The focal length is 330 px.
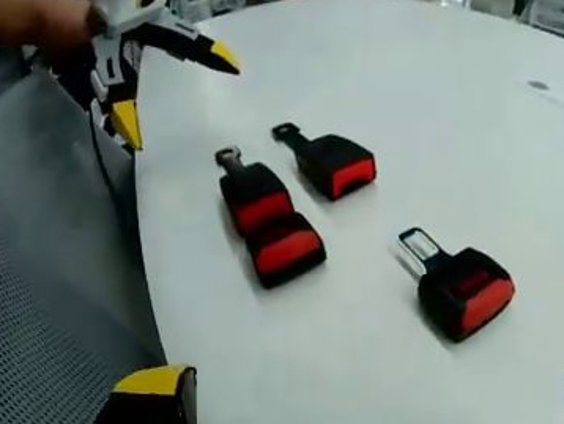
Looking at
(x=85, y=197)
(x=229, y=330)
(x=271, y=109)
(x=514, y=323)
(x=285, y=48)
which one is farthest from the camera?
(x=285, y=48)

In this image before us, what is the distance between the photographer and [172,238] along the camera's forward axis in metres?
0.310

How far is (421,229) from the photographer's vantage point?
0.255m

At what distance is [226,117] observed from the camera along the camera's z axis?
18.86 inches

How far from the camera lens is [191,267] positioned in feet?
0.914

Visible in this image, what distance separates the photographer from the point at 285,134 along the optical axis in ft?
1.281

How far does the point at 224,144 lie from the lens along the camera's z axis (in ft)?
1.379

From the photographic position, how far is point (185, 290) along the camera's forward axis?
0.262 meters

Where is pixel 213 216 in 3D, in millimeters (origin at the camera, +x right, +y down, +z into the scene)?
(-67, 4, 320)

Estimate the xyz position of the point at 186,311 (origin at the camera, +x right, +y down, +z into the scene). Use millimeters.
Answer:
(-78, 75, 247)

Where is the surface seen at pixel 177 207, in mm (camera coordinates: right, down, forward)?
(-113, -5, 344)

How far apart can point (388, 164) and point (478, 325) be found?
0.635ft

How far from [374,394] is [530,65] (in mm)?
690

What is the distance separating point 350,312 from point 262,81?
47.0cm

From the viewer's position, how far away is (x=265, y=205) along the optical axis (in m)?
0.270

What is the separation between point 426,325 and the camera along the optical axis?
0.641ft

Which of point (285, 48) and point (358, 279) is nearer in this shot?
point (358, 279)

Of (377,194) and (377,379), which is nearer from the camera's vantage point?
(377,379)

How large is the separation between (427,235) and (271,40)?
0.752m

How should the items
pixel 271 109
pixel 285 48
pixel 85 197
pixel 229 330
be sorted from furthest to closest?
pixel 285 48 → pixel 271 109 → pixel 85 197 → pixel 229 330

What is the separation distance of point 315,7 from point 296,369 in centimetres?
134.5

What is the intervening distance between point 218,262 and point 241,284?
0.111ft

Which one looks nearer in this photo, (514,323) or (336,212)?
(514,323)
